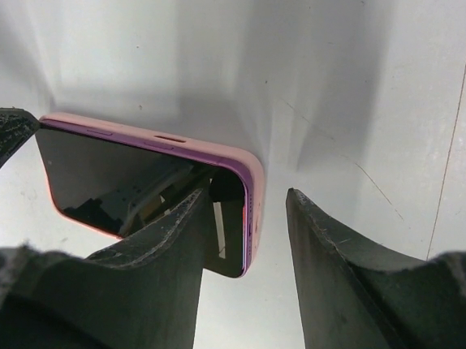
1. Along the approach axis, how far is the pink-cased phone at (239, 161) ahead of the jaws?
0.016 m
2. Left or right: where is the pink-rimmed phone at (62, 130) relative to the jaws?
left
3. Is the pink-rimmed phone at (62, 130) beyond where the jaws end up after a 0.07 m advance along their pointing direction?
no
